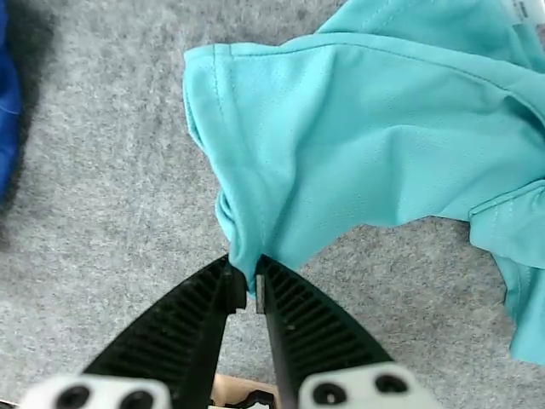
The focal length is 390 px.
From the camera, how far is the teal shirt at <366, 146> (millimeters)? 159
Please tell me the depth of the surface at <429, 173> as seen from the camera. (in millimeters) 162
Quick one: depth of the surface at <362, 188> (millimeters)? 163
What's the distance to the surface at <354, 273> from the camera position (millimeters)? 225
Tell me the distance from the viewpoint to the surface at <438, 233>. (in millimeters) 211
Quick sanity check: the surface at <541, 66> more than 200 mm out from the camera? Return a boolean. False
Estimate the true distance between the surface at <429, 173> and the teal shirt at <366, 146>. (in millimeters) 30
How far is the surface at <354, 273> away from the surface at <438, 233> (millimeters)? 51
